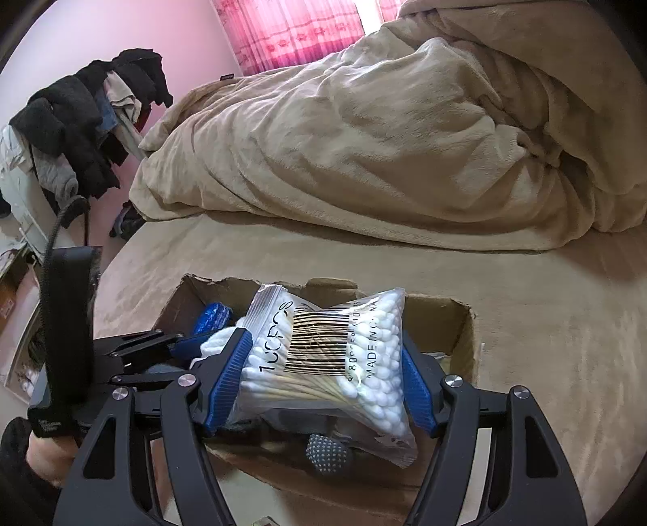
Is the heaped tan duvet at 404,142 farther from the camera than pixel 146,316, or is it the other way around?
(1) pixel 146,316
(2) the heaped tan duvet at 404,142
Answer: (1) pixel 146,316
Give an estimate of the distance between pixel 146,316 and the heaped tan duvet at 404,142.
(1) 40.3 cm
(2) 23.4 cm
Answer: (1) 40.3 cm
30 cm — is pixel 499,361 closer than that to the camera?
(1) Yes
(2) No
Answer: (1) Yes
How far is pixel 387,281 from where the picture was taken?
(1) 9.9 cm
(2) 24.8 cm
(3) 15.7 cm
Answer: (2) 24.8 cm
What's the length of the vector from pixel 153,116 to pixel 486,447?
(1) 358.7 cm
(2) 209.2 cm
Answer: (2) 209.2 cm
